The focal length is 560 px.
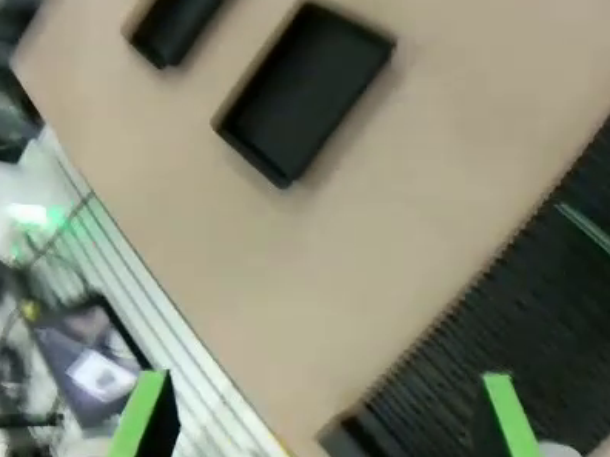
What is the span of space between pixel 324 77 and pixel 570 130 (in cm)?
26.6

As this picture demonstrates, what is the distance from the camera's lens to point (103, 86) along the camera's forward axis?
787mm

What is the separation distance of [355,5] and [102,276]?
62.3 cm

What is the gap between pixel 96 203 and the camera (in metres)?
0.932

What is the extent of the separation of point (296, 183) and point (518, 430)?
49.0 centimetres

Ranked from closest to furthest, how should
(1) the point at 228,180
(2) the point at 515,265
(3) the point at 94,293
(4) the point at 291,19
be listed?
(2) the point at 515,265, (4) the point at 291,19, (1) the point at 228,180, (3) the point at 94,293

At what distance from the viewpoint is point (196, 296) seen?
24.61 inches

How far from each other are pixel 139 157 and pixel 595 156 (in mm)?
554

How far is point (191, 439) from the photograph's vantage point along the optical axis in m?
0.767

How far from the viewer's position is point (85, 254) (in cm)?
94.7

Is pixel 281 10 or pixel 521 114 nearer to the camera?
pixel 521 114

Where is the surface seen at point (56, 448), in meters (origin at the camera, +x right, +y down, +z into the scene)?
(-0.478, 0.420, 0.927)

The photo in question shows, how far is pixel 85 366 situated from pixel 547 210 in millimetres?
691

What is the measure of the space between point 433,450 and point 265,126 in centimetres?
38.1

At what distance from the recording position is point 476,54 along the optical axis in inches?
19.67

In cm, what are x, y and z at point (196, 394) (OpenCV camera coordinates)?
(-16.1, 24.5, 77.9)

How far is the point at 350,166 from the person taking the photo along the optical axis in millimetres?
552

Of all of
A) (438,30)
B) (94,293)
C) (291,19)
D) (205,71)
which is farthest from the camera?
(94,293)

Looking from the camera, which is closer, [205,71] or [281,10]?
[281,10]

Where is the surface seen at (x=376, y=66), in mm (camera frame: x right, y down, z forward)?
(69, -158, 521)

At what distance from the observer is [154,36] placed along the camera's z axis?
2.436ft

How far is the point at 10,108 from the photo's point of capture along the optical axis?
205.7cm

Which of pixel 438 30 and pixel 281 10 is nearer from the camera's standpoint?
pixel 438 30
